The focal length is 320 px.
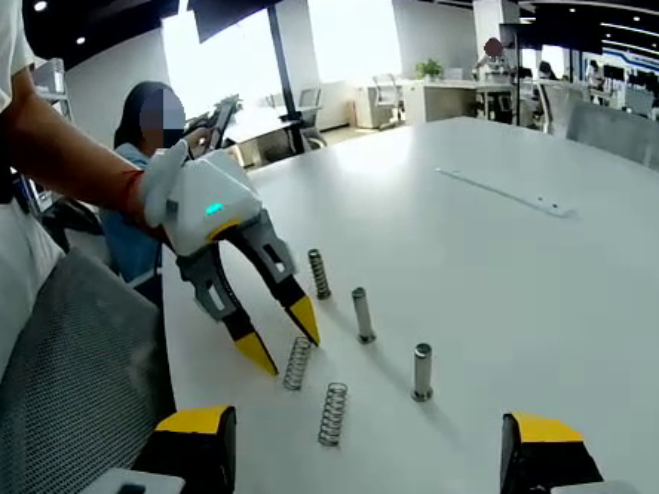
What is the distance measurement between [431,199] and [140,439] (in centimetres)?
52.9

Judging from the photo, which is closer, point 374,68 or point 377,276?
point 377,276

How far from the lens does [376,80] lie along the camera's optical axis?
14.080 ft

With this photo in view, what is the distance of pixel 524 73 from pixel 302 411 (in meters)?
4.412

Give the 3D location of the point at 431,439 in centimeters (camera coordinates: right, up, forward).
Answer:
(7.1, -13.8, 18.7)

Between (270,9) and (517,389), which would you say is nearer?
(517,389)

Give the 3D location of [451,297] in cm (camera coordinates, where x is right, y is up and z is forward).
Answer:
(12.8, -5.2, 31.0)

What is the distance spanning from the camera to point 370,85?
4328 mm

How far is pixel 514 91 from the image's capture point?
3323 mm

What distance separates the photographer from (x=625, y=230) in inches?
13.29

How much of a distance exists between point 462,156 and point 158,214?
70.3 centimetres

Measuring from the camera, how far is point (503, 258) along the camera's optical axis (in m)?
0.346

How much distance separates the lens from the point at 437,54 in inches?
184.52

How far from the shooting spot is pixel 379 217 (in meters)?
0.492

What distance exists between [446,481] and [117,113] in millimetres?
4740

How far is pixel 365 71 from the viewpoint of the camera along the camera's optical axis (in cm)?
451.1

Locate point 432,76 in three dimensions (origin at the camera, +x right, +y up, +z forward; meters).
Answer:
(1.444, 2.534, 3.964)

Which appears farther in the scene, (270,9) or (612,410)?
(270,9)

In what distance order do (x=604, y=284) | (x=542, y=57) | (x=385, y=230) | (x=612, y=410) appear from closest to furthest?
(x=612, y=410), (x=604, y=284), (x=385, y=230), (x=542, y=57)

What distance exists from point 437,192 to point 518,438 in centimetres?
49.0

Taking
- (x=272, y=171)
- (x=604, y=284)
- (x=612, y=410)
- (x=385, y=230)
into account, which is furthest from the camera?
(x=272, y=171)

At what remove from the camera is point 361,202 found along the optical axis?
1.808 ft

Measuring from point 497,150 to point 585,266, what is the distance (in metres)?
0.519
